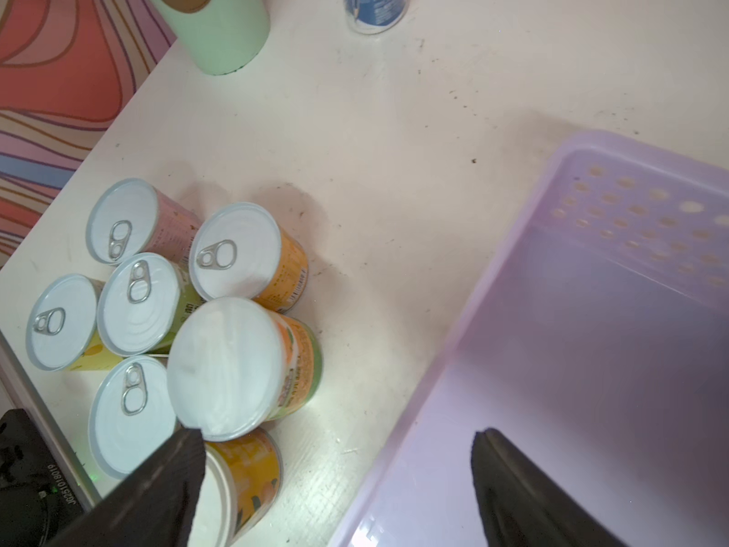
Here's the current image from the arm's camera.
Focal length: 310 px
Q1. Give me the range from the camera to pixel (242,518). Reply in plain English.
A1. The estimated depth of pixel (242,518) from the camera is 17.9 centimetres.

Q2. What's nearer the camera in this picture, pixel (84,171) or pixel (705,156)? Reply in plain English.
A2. Comparing how far pixel (84,171) and pixel (705,156) are from the camera, the nearer is pixel (705,156).

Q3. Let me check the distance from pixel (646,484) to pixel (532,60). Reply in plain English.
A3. Pixel (532,60) lies at a distance from pixel (646,484) of about 31.0 centimetres.

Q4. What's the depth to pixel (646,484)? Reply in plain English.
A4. The depth of pixel (646,484) is 19.9 centimetres.

